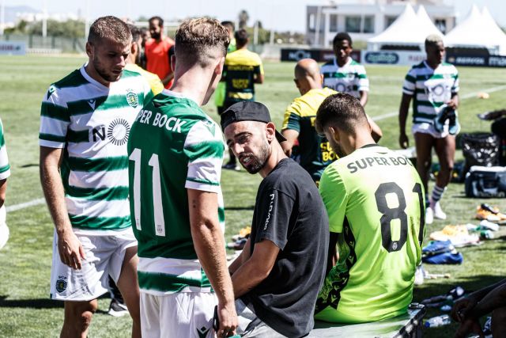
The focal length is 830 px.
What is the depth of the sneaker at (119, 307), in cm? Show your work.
Edges: (107, 312), (128, 312)
Actual size across the view: about 17.1 cm
Size in pixels = 128 - 107 = 21 px
Depth = focal length * actual size / size in pixels = 830 * 17.1 / 21 = 675.9 cm
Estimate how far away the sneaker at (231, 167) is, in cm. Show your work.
Edges: (222, 166), (240, 168)
Actual size across the view: about 31.4 cm
Size in pixels = sqrt((240 - 222)^2 + (168 - 166)^2) = 18 px
Depth = focal length * actual size / size in pixels = 830 * 31.4 / 18 = 1447.9 cm
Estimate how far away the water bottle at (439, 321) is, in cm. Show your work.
Edges: (424, 324), (450, 318)
Actual size across the view: about 20.2 cm
Size in pixels = sqrt((450 - 424)^2 + (324 - 318)^2) = 27 px
Depth = focal length * actual size / size in pixels = 830 * 20.2 / 27 = 621.0 cm
